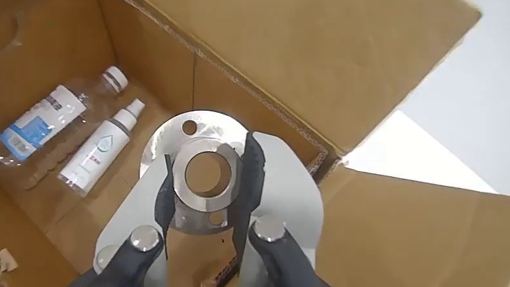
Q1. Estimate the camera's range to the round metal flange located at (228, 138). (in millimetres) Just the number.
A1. 133

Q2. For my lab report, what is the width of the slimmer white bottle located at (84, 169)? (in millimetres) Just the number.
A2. 38

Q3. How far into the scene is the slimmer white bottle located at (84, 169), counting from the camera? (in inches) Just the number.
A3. 13.8

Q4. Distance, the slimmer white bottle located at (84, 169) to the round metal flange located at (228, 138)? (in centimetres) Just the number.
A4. 26.6

